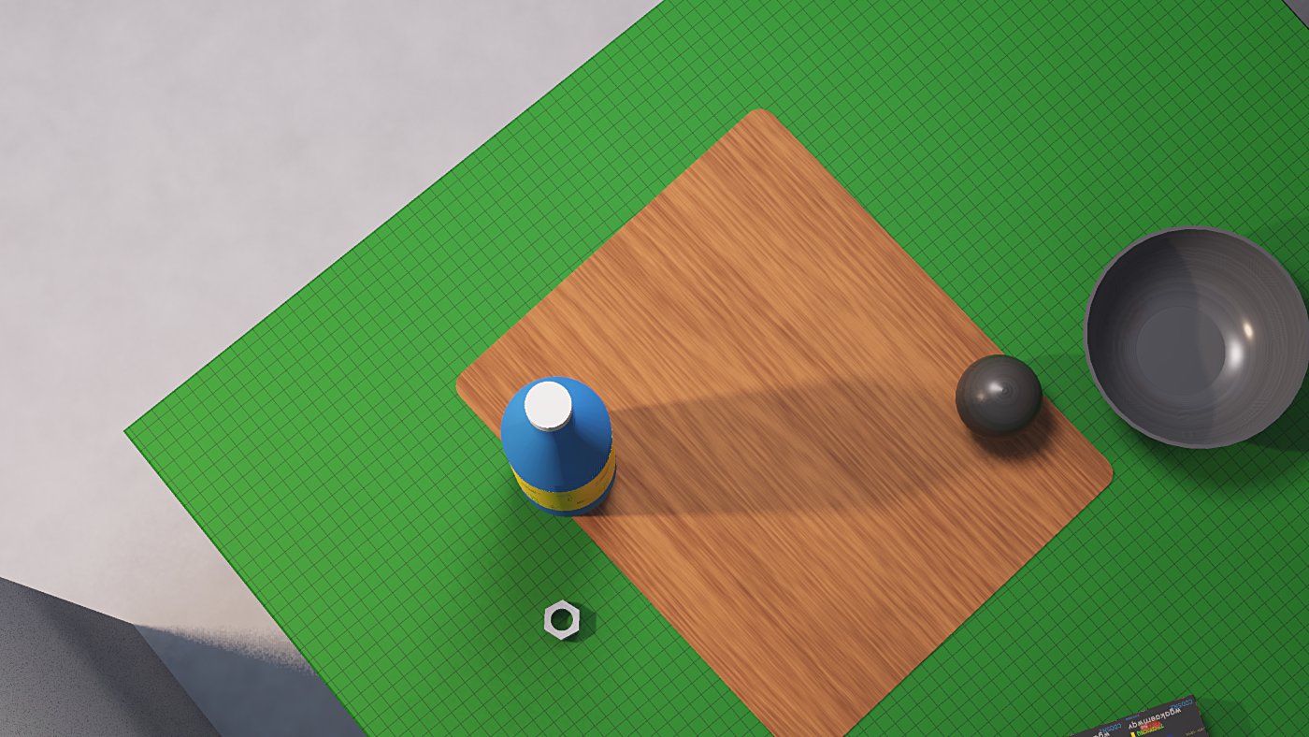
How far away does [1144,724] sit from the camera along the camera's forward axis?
1.883 metres

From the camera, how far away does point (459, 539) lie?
193.6cm

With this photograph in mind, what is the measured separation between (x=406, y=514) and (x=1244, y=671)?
0.639 metres

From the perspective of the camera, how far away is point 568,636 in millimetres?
1914

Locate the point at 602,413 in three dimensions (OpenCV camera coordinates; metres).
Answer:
(-0.035, 0.031, 1.753)

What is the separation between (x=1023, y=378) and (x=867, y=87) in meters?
0.270

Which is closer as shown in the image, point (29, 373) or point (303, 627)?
point (303, 627)

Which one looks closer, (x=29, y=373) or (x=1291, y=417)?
(x=1291, y=417)

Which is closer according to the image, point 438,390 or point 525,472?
point 525,472

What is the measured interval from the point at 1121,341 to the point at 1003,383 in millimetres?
122

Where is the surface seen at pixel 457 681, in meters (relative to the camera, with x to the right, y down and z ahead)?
(-0.147, 0.234, 1.918)

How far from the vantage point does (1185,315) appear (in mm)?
1958

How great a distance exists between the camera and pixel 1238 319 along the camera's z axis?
1952 millimetres

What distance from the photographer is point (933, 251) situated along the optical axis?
77.64 inches

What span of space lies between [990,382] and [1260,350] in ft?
0.716

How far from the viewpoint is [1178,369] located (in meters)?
1.951

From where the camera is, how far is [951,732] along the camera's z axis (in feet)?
6.264
